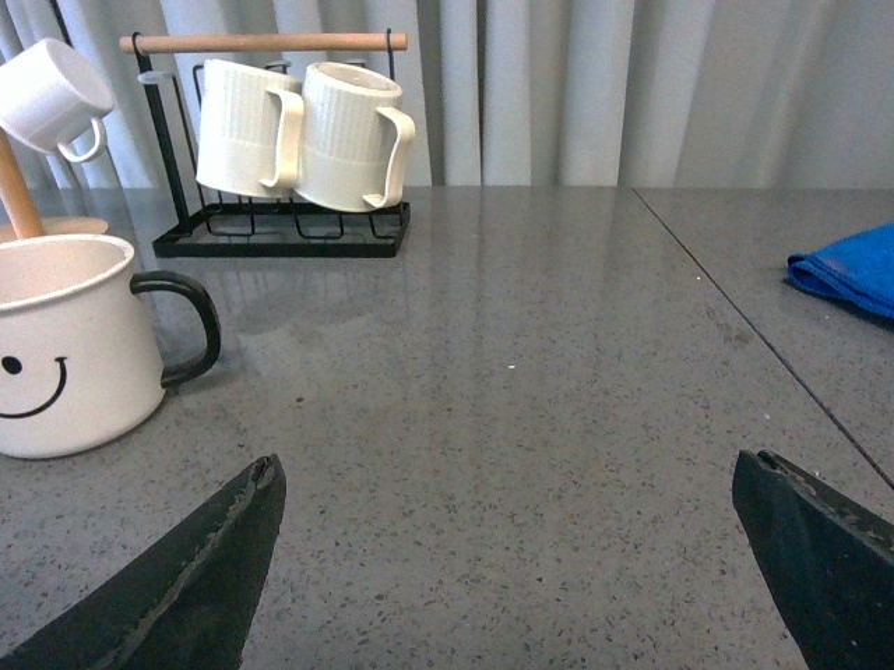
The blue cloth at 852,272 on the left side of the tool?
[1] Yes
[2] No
2
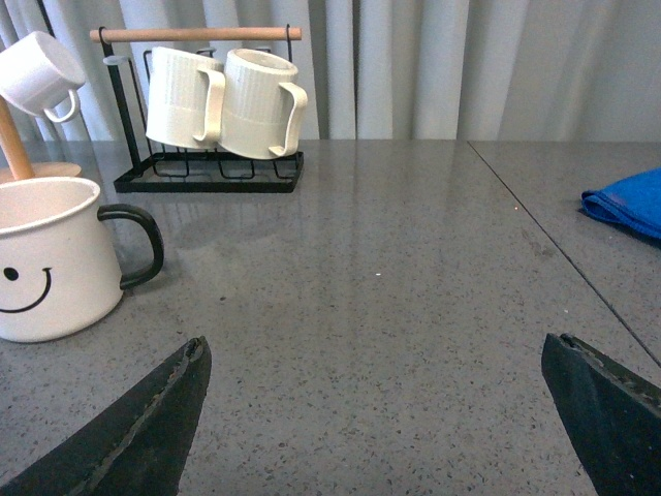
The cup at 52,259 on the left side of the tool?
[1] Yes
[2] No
1
